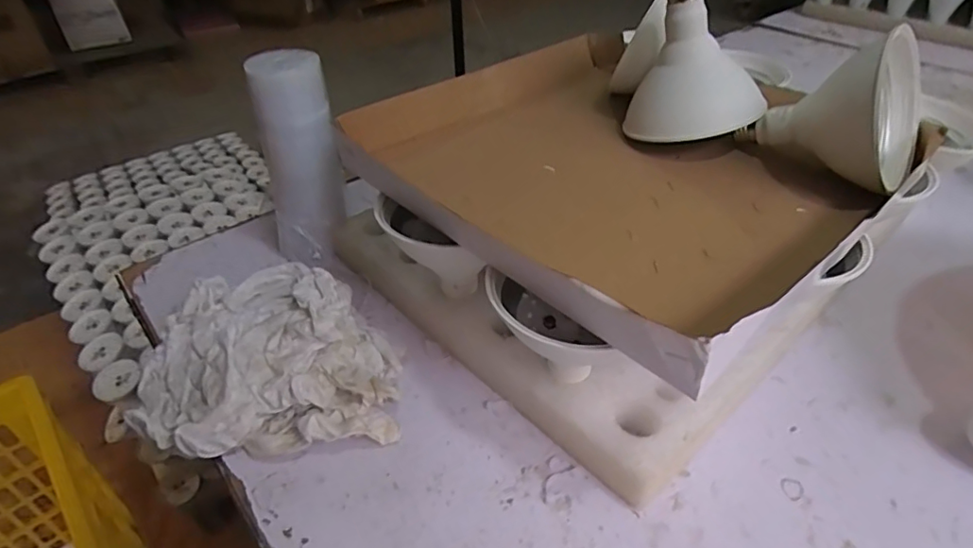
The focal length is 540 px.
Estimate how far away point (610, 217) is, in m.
0.40
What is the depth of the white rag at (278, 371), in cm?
41.4
